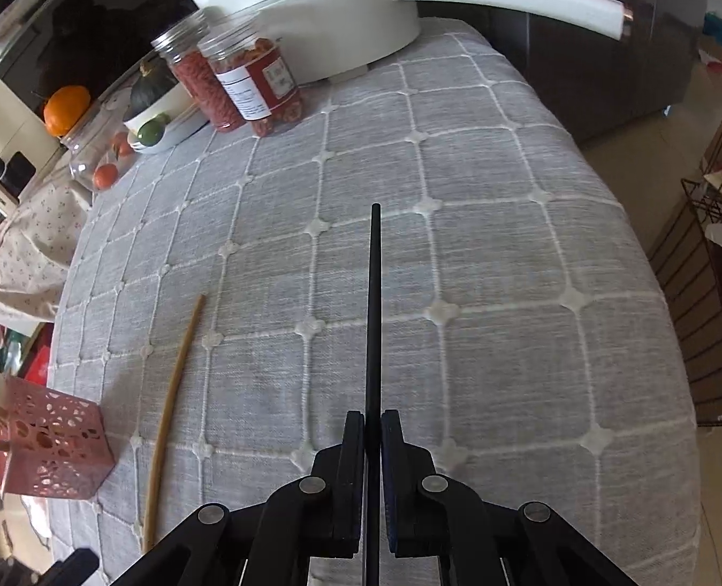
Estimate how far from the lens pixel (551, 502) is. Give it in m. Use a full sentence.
The z-distance from the camera to pixel (551, 502) is 0.105 m.

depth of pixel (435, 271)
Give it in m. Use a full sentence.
Pixel (435, 271) lies at roughly 0.172 m from the camera.

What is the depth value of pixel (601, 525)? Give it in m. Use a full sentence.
From where the picture was taken, pixel (601, 525) is about 0.089 m away.

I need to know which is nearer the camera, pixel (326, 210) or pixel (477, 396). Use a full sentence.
Depth-wise, of pixel (326, 210) and pixel (477, 396), the nearer is pixel (477, 396).

